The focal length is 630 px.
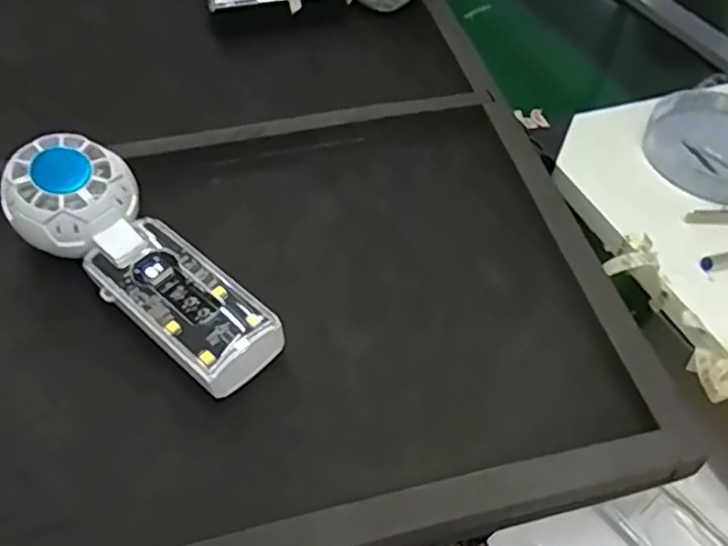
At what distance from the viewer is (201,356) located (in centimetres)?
29.5

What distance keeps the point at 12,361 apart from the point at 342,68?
0.382 meters

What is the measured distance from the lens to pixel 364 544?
245 mm

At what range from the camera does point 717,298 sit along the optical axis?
32.3 centimetres

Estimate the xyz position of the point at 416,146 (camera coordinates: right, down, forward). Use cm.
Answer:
(3.6, -8.3, 42.3)

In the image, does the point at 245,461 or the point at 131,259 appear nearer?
the point at 245,461

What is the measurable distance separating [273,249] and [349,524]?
0.184 metres

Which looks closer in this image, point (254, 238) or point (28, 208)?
point (28, 208)

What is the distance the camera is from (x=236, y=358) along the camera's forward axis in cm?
29.3

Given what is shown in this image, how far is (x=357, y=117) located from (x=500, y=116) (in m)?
0.097

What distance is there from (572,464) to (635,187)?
0.198 metres

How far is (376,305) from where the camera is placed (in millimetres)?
340

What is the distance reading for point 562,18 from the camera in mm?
1126

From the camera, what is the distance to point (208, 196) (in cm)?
40.3

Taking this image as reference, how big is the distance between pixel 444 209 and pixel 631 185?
0.118 m

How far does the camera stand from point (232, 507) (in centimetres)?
27.5

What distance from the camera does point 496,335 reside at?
1.078ft

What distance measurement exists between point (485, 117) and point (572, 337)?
17.6 cm

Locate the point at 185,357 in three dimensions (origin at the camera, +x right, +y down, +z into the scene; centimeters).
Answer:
(-8.2, 3.9, 29.7)

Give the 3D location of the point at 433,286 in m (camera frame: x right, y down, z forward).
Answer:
(0.039, 0.008, 0.351)

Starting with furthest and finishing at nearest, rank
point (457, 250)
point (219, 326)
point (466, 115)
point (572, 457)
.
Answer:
point (466, 115), point (457, 250), point (219, 326), point (572, 457)

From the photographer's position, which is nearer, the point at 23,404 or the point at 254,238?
the point at 23,404

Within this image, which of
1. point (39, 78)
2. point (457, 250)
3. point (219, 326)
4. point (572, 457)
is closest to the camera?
point (572, 457)
